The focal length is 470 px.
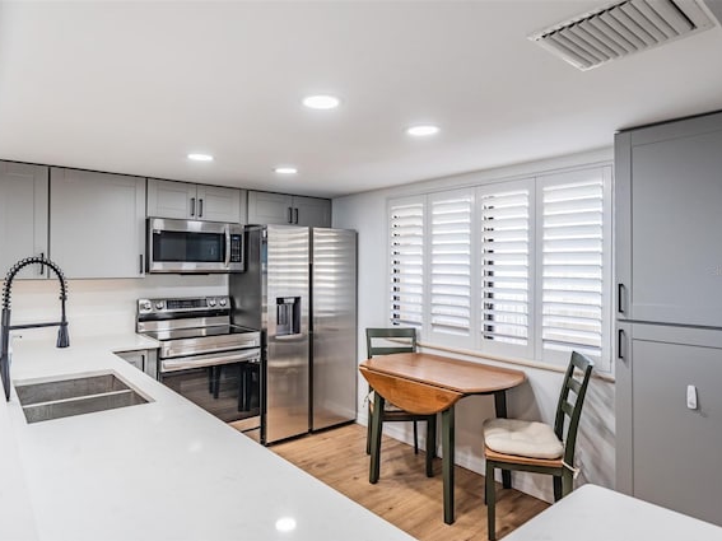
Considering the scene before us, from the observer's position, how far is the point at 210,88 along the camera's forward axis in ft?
5.76

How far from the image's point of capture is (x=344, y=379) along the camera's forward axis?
14.1 ft

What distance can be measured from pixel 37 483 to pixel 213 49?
127cm

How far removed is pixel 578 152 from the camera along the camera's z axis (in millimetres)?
2844

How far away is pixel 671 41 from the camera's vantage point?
140 centimetres

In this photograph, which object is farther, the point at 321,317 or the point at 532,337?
the point at 321,317

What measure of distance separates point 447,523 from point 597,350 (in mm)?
1332

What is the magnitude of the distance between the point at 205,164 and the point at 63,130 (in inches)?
36.7

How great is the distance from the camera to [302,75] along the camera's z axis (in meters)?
1.64

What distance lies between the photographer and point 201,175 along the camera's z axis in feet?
11.3

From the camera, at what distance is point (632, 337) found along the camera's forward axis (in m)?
2.35

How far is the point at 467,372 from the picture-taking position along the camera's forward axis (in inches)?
125

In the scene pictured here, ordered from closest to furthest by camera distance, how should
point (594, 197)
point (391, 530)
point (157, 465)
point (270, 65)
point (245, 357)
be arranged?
point (391, 530), point (157, 465), point (270, 65), point (594, 197), point (245, 357)

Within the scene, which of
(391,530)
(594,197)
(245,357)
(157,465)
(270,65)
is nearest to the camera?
(391,530)

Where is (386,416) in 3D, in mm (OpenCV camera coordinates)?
(178, 1030, 3321)

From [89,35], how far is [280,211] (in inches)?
117

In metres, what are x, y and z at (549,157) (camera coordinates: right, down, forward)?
(1.17, -0.70, 2.96)

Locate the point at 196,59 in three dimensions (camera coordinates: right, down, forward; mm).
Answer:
(-528, -679, 1501)

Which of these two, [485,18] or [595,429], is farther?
[595,429]

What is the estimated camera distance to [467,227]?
11.4ft

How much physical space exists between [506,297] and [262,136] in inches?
76.1

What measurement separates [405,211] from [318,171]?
956 mm
